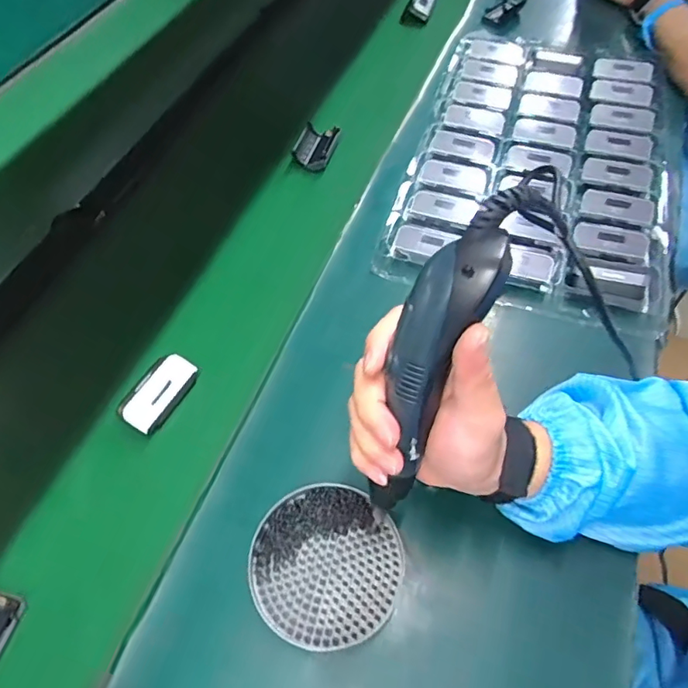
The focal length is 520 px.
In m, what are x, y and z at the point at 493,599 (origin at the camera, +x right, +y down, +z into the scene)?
(0.117, 0.200, 0.407)

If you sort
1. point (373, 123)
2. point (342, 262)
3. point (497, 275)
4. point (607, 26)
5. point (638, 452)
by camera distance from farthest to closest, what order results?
1. point (373, 123)
2. point (607, 26)
3. point (342, 262)
4. point (638, 452)
5. point (497, 275)

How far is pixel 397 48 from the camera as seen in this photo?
0.95 meters

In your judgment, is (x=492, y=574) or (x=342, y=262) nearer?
(x=492, y=574)

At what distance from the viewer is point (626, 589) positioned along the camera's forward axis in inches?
15.36

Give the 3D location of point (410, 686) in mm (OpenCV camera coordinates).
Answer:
(47, 243, 369)

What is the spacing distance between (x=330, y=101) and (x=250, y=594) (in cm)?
97.7

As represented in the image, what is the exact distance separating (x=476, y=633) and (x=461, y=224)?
0.40m

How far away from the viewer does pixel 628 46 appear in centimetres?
76.4

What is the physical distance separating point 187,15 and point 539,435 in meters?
1.17

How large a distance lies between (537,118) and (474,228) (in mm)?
513

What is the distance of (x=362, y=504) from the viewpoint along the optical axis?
1.353 feet

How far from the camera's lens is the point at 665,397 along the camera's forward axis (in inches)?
15.51

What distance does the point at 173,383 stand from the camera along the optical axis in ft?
1.59

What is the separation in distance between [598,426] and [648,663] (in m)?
0.28

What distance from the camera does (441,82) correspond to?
74.0 cm

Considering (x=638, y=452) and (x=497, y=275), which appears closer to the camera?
(x=497, y=275)

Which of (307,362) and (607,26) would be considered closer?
(307,362)

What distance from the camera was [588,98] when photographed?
2.263ft

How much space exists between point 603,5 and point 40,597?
3.597 feet

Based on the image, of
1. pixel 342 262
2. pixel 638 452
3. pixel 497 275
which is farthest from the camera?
pixel 342 262

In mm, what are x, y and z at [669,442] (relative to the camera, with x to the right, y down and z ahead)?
(226, 69, 361)

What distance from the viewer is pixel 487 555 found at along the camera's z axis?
421 millimetres
